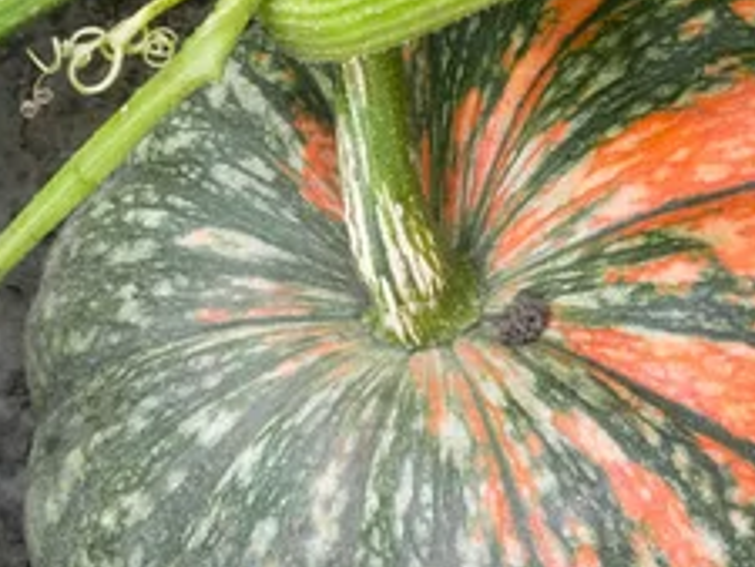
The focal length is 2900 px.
the ribbed pumpkin stem @ [397, 213] width (real)	0.020 m
